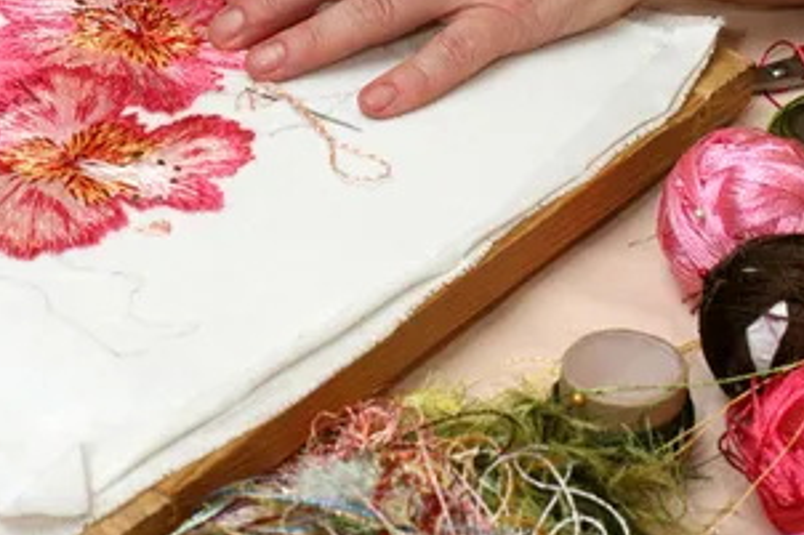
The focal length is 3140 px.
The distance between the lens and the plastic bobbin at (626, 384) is 1028mm.
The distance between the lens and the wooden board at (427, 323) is 1072mm.
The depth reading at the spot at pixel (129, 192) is 1109mm.
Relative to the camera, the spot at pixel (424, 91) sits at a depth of 1173mm.
